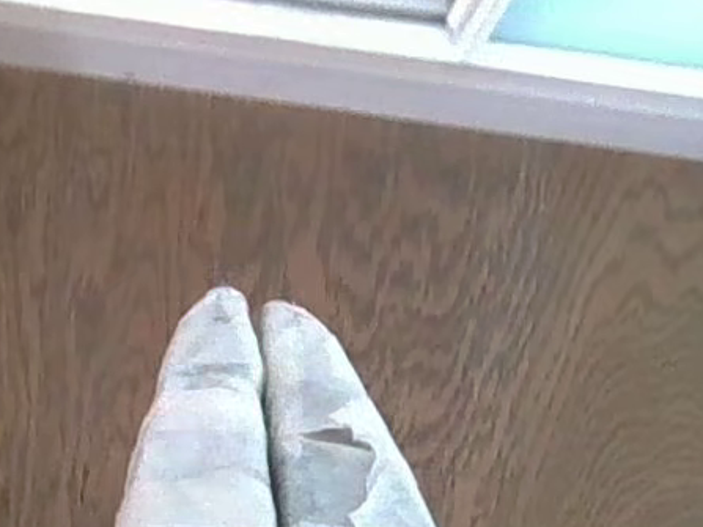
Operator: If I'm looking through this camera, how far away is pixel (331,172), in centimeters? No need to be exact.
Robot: Pixel (331,172) is at a depth of 68 centimeters.
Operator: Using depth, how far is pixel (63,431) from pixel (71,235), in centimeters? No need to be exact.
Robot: A straight line from pixel (63,431) to pixel (71,235) would be 13 centimeters long.
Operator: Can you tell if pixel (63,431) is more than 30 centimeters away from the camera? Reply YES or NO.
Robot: YES.
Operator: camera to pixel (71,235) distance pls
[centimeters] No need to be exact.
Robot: Pixel (71,235) has a depth from the camera of 64 centimeters.
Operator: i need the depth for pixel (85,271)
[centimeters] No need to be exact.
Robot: From the lens, pixel (85,271) is about 63 centimeters away.
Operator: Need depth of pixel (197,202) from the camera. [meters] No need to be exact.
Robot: The camera is separated from pixel (197,202) by 0.66 meters.
